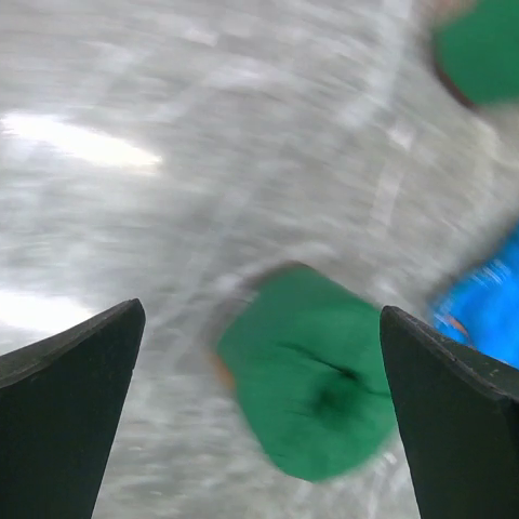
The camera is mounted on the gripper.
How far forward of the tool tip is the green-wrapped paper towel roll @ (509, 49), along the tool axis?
approximately 20.8 cm
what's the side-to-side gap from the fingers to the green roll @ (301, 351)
right 1.9 cm
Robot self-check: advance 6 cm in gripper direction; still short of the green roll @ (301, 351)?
no
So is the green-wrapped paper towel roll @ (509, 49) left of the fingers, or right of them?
right
